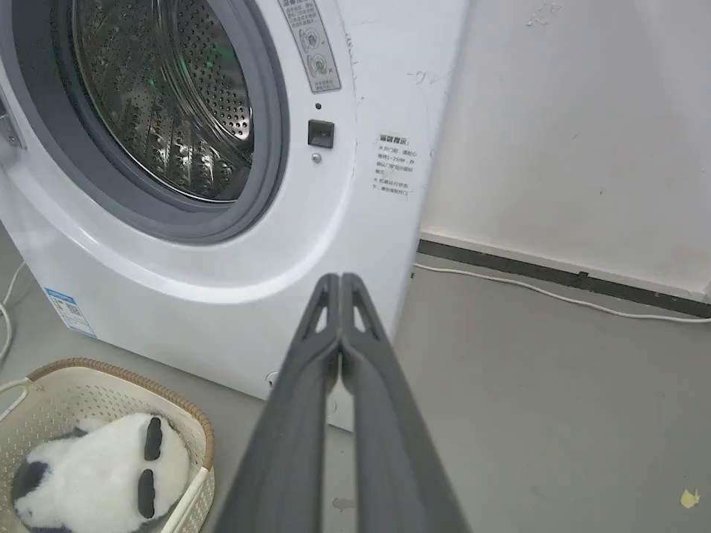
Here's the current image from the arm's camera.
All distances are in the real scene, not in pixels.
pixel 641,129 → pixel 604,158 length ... 7 cm
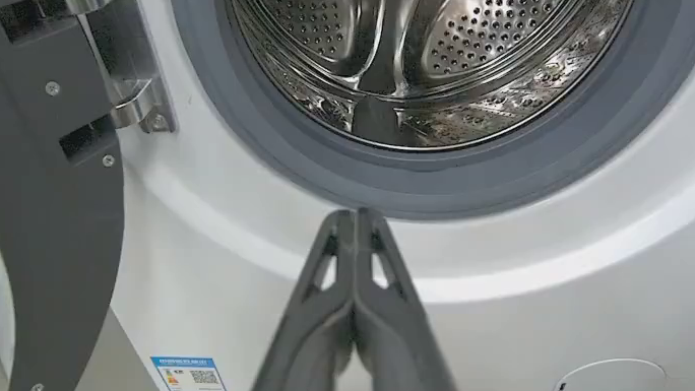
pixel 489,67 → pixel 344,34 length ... 21 cm
